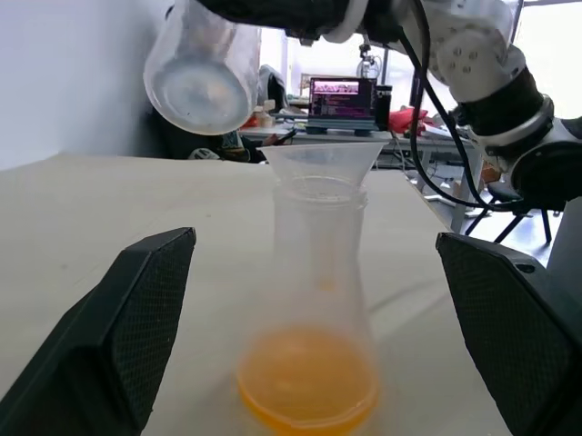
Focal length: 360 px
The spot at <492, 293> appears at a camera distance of 7.6 cm.
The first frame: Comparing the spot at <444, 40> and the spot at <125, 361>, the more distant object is the spot at <444, 40>.
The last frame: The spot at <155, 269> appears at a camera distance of 7.3 cm.
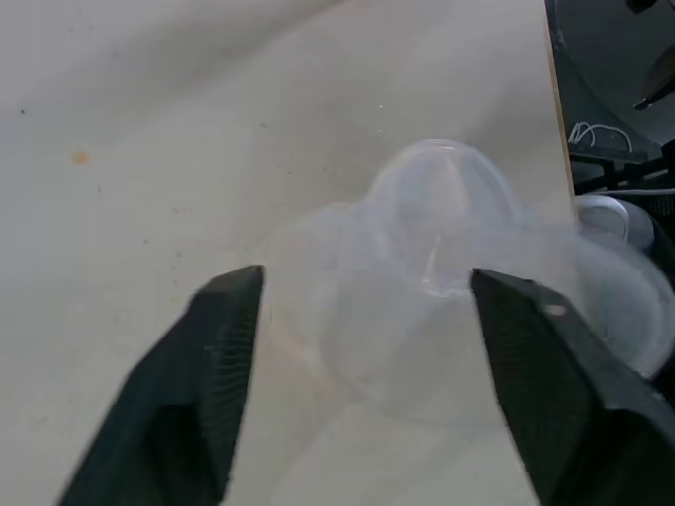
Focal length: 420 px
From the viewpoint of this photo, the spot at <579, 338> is 6.7 cm away.
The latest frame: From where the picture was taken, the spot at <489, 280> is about 9.4 cm away.
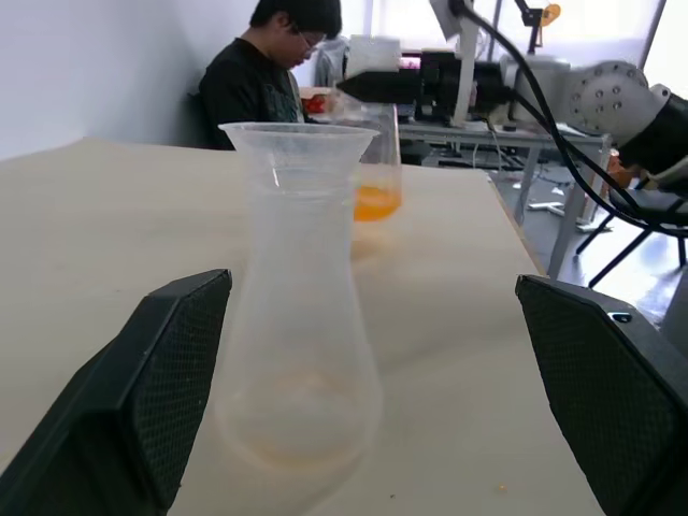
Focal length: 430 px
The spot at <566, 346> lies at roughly 8.0 cm from the camera.
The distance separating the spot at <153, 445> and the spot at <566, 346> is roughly 7.4 cm.
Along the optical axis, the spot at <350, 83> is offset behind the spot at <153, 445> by 26.8 cm.
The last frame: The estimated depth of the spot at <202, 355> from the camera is 8.1 cm.
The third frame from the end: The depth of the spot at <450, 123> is 30.0 cm.
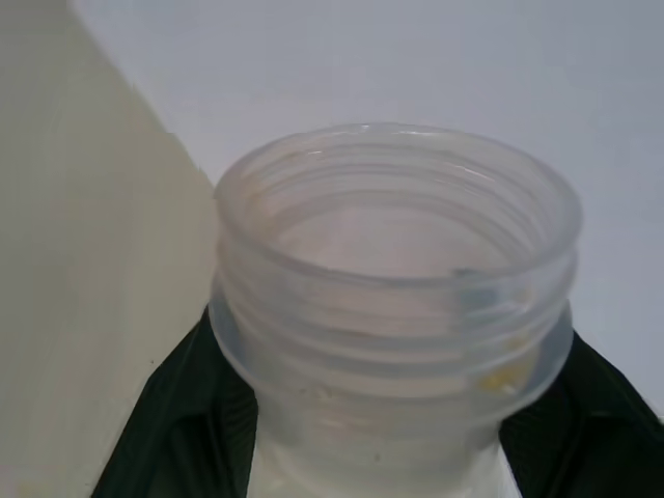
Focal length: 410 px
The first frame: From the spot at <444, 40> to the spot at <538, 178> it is 14.8 cm.
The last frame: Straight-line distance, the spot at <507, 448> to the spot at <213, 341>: 5.5 cm.
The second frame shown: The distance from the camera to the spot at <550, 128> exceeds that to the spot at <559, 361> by 25.2 cm.
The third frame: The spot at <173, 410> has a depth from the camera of 6.8 cm.
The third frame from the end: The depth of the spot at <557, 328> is 6.8 cm.
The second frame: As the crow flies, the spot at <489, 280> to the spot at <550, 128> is 27.8 cm.
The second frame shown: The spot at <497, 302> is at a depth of 9.0 cm.
